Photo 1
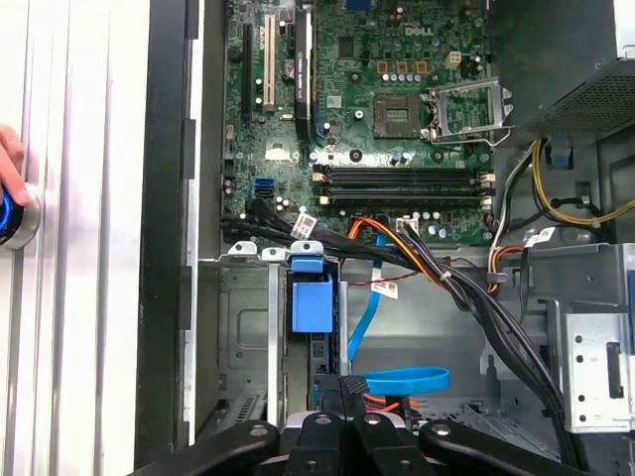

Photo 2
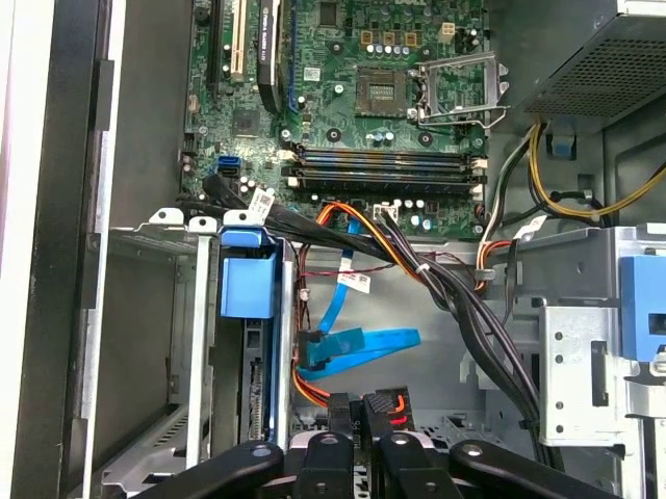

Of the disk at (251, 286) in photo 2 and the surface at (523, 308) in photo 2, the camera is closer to the disk at (251, 286) in photo 2.
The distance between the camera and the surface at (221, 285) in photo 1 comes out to 360 mm.
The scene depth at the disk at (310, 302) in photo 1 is 207 mm.
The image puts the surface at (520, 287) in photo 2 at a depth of 273 mm.
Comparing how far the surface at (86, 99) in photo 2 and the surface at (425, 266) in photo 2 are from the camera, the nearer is the surface at (86, 99) in photo 2.
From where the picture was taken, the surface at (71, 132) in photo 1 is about 377 mm away.
